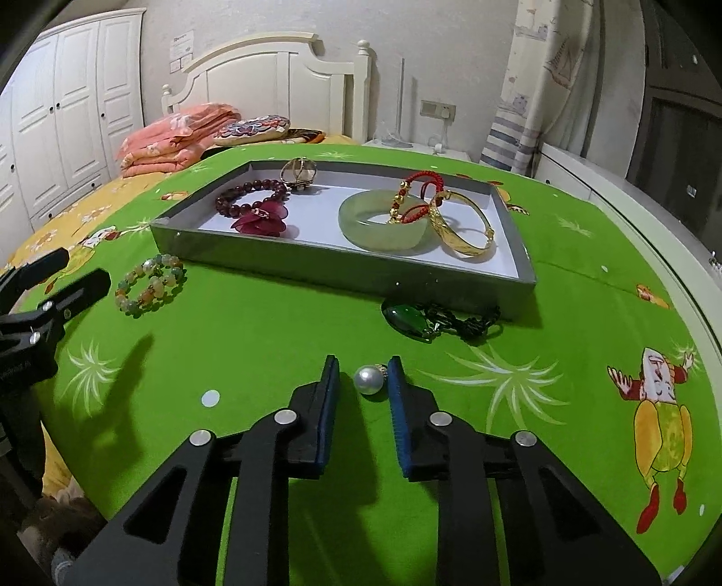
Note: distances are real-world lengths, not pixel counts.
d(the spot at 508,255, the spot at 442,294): 0.080 meters
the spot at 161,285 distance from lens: 0.161 meters
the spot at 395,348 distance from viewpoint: 0.144 meters
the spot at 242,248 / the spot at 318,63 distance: 1.477 meters
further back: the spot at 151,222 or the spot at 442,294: the spot at 151,222
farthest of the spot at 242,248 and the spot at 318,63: the spot at 318,63
